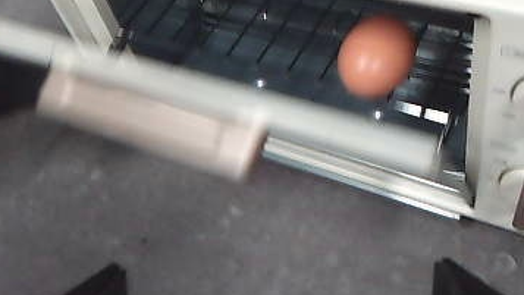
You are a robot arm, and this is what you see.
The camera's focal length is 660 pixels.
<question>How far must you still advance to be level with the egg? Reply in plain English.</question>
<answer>Moving straight along its axis, the tool tip reaches the level of the egg after 26.6 cm.</answer>
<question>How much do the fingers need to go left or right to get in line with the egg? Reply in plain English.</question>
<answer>Relative to the jaws, the side-to-side position of the egg is 5.6 cm to the right.</answer>
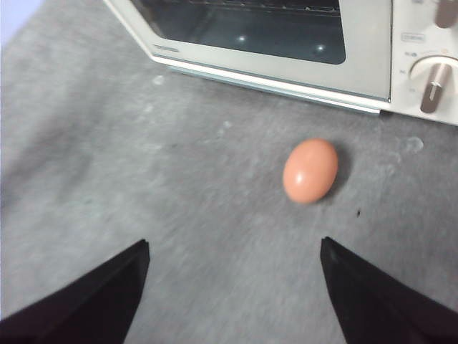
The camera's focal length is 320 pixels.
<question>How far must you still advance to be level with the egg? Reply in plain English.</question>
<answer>Moving straight along its axis, the tool tip reaches the level of the egg after 14.5 cm.</answer>
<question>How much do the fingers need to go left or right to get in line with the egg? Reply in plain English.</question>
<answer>Relative to the jaws, the side-to-side position of the egg is 6.2 cm to the right.</answer>
